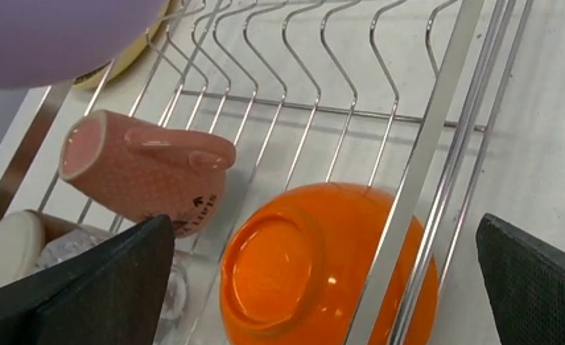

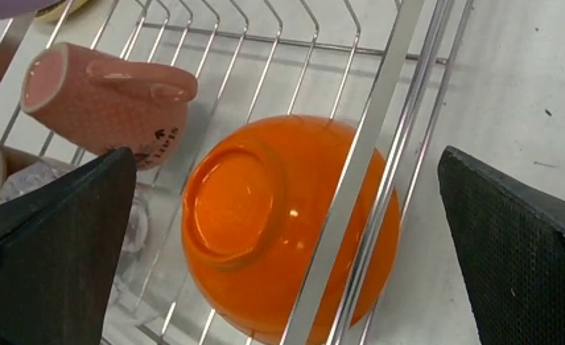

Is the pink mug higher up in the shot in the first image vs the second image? no
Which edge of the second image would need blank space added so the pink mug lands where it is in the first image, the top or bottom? top
